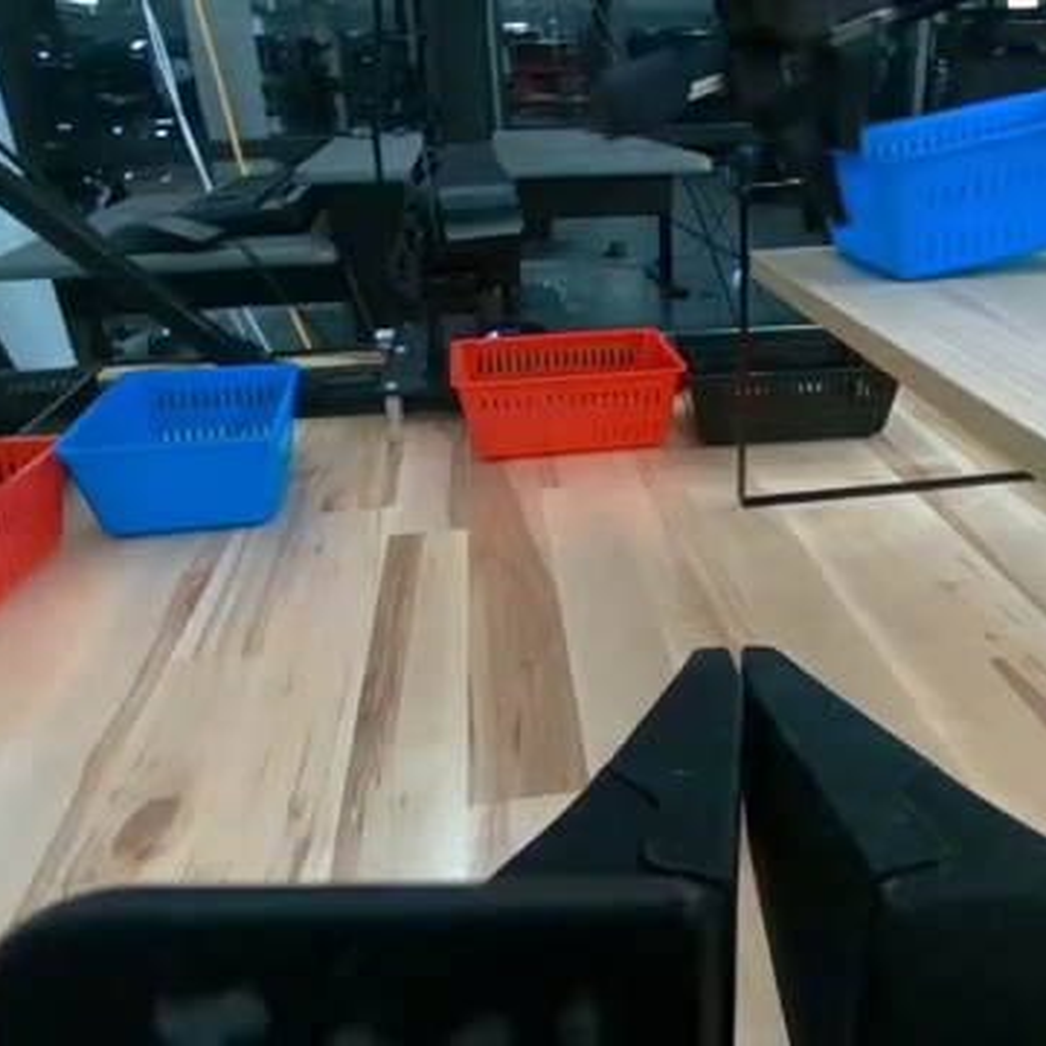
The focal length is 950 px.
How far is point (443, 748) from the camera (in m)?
0.37
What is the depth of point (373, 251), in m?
1.10
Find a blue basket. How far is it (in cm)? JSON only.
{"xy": [1000, 178], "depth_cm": 41.5}
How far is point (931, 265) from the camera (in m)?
0.43
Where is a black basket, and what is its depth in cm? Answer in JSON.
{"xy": [815, 393], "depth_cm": 65.8}
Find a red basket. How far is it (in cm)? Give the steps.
Position in the image: (562, 393)
Opposite edges: (461, 400), (676, 385)
Apparent span = sqrt((676 - 461)^2 + (400 - 385)^2) = 216 px
Actual span: about 14.3 cm
Distance from the camera = focal length * actual span / apparent span = 950 * 14.3 / 216 = 62.9 cm
